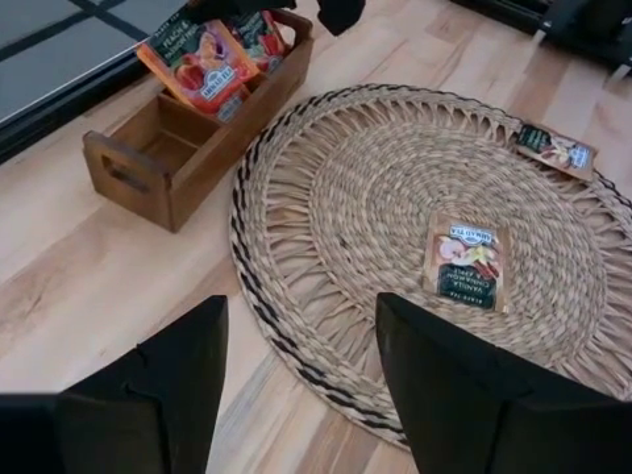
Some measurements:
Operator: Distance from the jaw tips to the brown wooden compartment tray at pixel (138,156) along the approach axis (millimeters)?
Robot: About 192 millimeters along the axis.
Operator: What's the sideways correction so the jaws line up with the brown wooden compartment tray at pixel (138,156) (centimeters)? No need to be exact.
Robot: I'd say 10 centimeters left.
